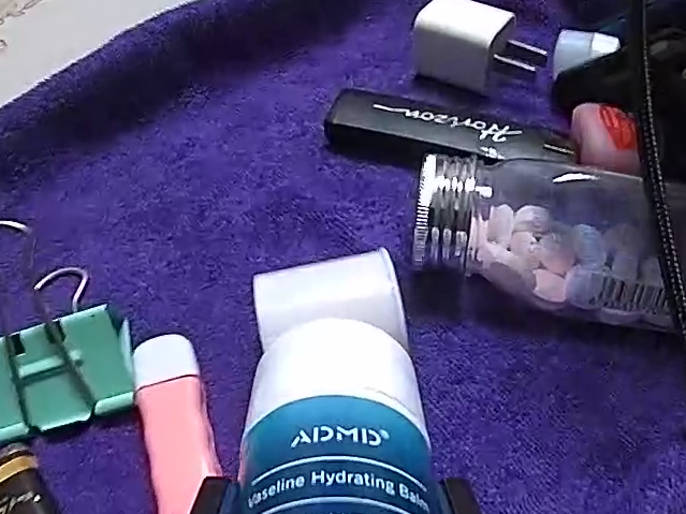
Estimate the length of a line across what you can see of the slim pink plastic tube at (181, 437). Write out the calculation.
Physical size ≈ 1.6 cm
Edge pixels: (145, 444), (212, 432)
Size in the image = sqrt((212 - 145)^2 + (444 - 432)^2) = 68 px
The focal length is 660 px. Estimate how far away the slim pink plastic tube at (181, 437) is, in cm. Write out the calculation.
Depth = focal length * physical size / size in the image = 660 * 1.6 / 68 = 15.5 cm
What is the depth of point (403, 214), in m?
0.188
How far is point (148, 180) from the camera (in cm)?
20.4
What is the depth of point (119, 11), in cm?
28.5
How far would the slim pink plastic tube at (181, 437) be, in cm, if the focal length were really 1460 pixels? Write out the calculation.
Depth = focal length * physical size / size in the image = 1460 * 1.6 / 68 = 34.4 cm
